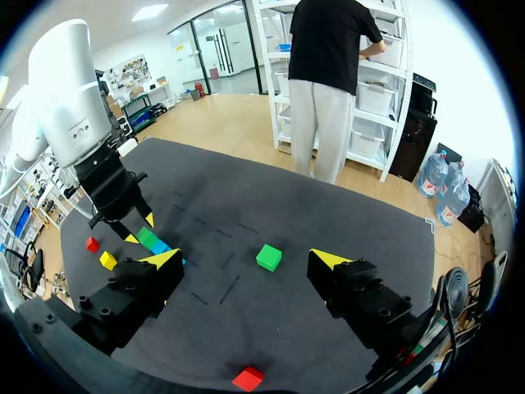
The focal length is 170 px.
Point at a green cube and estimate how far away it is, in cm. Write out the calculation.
Position in the image: (268, 258)
Opposite edges: (264, 267), (273, 247)
Size in pixels = √((273 - 264)² + (267 - 247)²) = 22 px
Actual size ≈ 3.4 cm
Depth = focal length · actual size / size in pixels = 170 · 3.4 / 22 = 26.3 cm
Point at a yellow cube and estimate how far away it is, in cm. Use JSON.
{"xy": [110, 263], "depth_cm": 27.8}
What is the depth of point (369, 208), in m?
0.309
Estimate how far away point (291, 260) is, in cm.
27.2
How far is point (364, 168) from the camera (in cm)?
133.5
